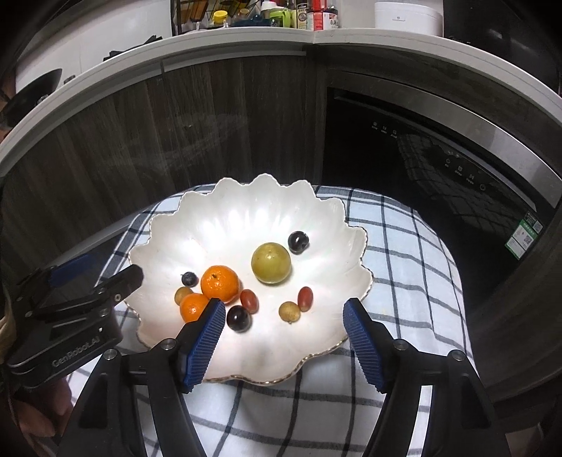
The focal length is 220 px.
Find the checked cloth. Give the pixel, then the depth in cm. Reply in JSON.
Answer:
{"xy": [403, 246], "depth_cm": 29.7}

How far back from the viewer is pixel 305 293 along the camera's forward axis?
0.781 ft

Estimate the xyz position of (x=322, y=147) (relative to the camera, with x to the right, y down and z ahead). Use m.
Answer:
(0.119, -0.290, 0.612)

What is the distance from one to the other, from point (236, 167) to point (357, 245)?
432 millimetres

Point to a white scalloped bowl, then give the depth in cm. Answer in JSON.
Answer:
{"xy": [245, 218], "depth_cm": 32.8}

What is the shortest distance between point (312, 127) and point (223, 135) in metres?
0.275

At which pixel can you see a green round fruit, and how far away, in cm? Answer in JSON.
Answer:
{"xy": [271, 263], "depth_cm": 24.2}

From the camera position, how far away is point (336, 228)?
27.2cm

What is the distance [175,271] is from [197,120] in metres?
0.352

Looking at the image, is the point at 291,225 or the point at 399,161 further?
the point at 399,161

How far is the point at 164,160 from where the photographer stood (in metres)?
0.430

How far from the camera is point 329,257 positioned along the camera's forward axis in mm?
273

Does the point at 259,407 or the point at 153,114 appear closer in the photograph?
the point at 259,407

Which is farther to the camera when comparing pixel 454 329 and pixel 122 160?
pixel 122 160

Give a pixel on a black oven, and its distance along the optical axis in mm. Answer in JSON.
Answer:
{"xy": [438, 158], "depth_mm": 312}

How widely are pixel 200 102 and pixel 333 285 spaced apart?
46.1cm

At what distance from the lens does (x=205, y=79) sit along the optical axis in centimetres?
35.2

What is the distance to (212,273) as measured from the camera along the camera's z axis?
0.759 ft

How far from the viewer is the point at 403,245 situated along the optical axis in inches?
11.72

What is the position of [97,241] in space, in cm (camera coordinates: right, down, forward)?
(-51.0, -0.3, 43.0)

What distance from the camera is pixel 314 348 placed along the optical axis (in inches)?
6.69
